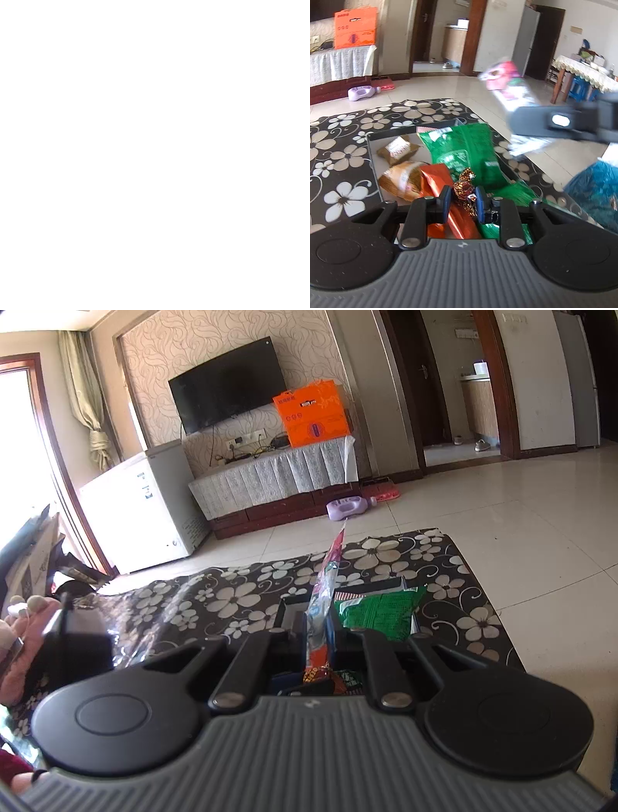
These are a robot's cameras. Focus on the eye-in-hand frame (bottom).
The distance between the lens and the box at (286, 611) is 0.39 meters.
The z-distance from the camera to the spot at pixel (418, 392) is 2.85 meters.
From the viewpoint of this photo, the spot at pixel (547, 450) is 1.88 meters away.
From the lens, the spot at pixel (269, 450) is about 2.05 meters away.
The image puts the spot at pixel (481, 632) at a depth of 0.28 meters.
